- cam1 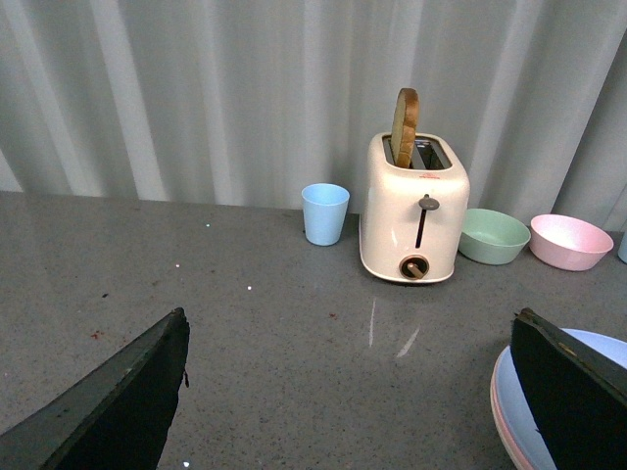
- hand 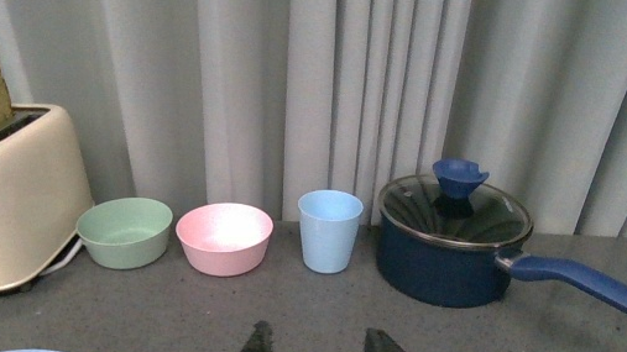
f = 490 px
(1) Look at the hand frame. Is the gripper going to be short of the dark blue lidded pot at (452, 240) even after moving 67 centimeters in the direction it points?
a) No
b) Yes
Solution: a
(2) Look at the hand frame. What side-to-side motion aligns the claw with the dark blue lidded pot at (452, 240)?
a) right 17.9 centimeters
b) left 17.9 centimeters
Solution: a
